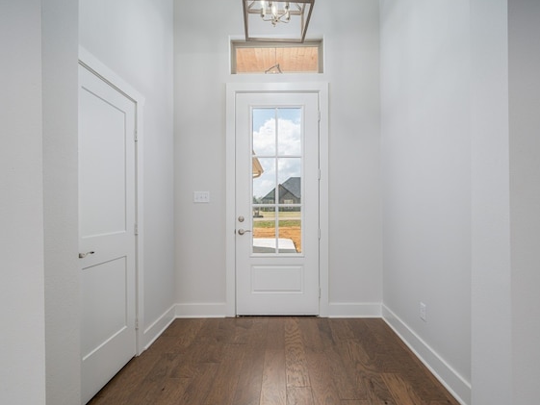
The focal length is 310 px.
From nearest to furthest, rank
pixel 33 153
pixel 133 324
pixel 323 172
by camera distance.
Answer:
1. pixel 33 153
2. pixel 133 324
3. pixel 323 172

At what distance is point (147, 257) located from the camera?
2.46 m

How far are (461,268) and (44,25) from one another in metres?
2.24

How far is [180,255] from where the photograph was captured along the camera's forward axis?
306 cm

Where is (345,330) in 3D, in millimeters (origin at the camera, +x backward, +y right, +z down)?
(-2652, 658, 1120)

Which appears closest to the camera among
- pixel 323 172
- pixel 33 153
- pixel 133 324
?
pixel 33 153

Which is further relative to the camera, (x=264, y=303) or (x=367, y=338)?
(x=264, y=303)

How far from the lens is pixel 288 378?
1894 millimetres

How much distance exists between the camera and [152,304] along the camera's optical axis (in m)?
2.53

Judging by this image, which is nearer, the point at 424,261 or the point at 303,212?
the point at 424,261

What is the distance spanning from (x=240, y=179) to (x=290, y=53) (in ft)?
4.57

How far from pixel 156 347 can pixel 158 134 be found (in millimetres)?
1749

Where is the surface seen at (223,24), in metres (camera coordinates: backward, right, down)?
(-3.06, -0.45, -1.76)

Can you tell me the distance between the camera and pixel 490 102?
1.18 meters

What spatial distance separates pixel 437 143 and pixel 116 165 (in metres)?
2.08

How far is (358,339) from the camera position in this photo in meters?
2.47

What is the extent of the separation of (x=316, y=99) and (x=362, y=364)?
2333mm

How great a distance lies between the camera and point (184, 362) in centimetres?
214

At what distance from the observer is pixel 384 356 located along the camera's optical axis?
2.17m

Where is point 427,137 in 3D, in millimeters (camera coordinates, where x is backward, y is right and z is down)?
(-2077, 1081, -447)

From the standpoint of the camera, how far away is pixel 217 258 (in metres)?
3.05

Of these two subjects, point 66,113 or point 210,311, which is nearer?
point 66,113

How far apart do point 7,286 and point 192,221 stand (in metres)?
1.91
